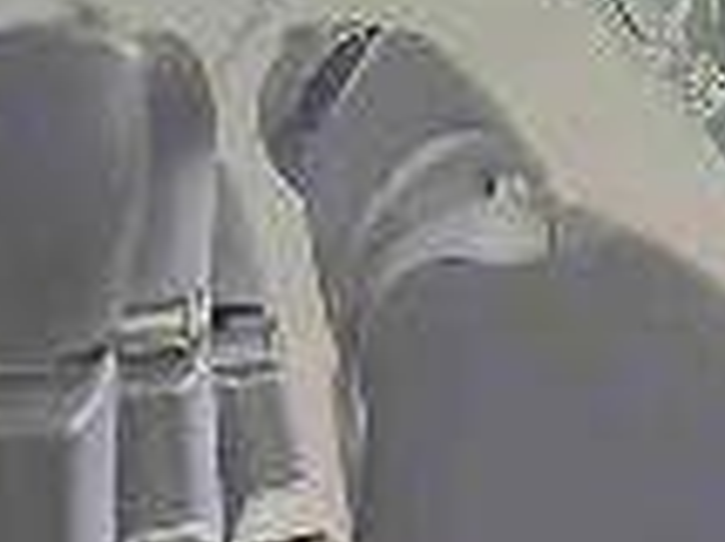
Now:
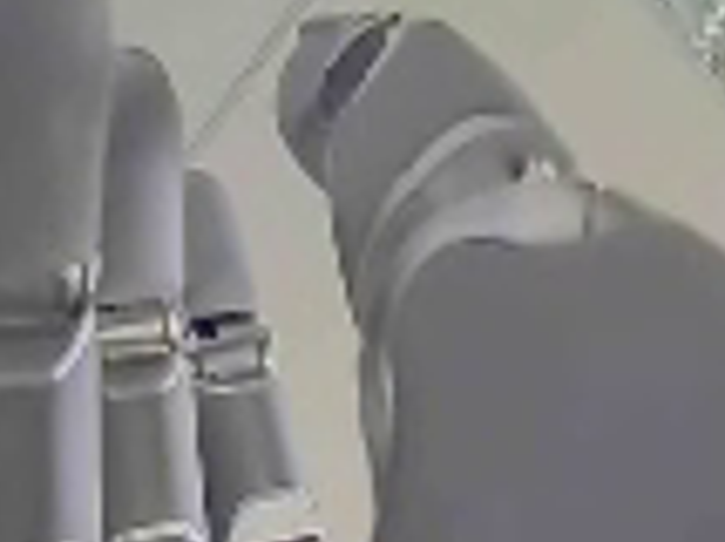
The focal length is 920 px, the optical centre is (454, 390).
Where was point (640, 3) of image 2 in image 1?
[592, 15]
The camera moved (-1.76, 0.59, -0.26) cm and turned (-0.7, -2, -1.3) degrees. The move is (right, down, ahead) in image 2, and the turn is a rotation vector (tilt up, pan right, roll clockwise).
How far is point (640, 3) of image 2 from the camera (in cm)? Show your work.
In image 1: (592, 15)
Lens distortion: too large to triangulate
Estimated depth ≈ 153.3 cm
